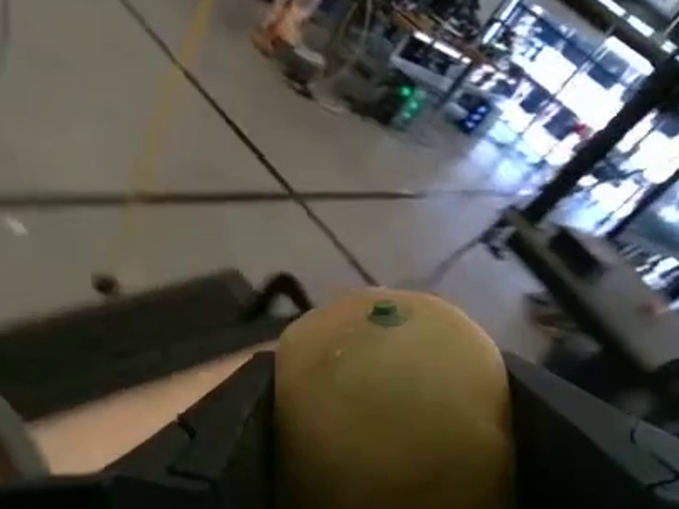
**Is the spot at (354, 189) at less than 8 m from the camera?
A) No
B) Yes**
B

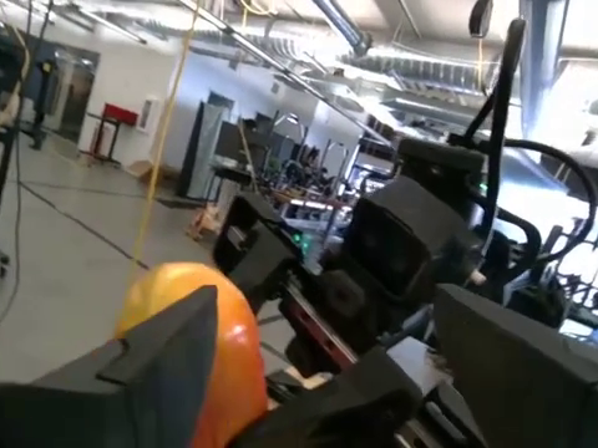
**Is the spot at (30, 196) at less than 6.3 m from the camera?
A) No
B) Yes**
B

